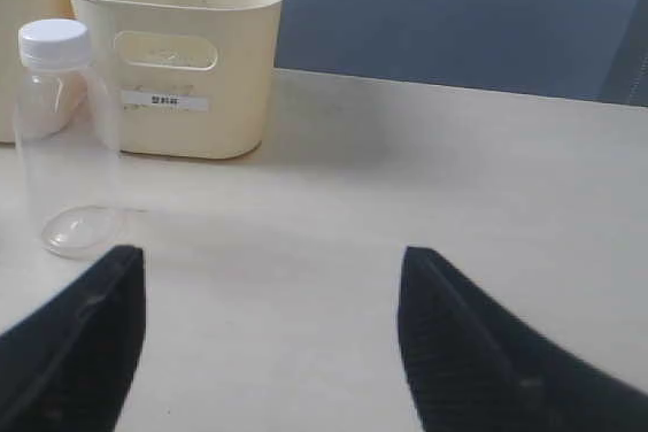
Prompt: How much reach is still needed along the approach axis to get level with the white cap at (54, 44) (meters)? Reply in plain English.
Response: Along where the gripper points, the separation between its tips and the white cap at (54, 44) is 0.218 m.

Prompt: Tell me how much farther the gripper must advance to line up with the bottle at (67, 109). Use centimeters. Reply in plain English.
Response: Counting only the direction the gripper points, the bottle at (67, 109) is ahead of the jaw tips by 22.0 cm.

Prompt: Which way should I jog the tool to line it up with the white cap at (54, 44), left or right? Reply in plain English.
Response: Relative to my fingers, the white cap at (54, 44) is on my left.

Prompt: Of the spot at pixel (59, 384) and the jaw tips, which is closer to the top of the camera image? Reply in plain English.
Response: The jaw tips are closer to the top edge than the spot at pixel (59, 384).

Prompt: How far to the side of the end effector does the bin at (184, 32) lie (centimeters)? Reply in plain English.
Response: The sideways correction needed to align the end effector with the bin at (184, 32) is 6.7 cm left.

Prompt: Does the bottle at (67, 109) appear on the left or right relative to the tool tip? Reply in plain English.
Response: Compared with the jaws, the bottle at (67, 109) is off to the left.

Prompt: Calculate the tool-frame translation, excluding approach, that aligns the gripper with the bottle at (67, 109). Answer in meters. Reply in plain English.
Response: The sideways and vertical offset from the gripper's axis to the bottle at (67, 109) is 0.122 m left and 0.032 m down.

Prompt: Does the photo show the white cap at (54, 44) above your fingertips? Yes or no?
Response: Yes.

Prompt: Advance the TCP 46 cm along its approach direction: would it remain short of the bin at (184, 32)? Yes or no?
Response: no

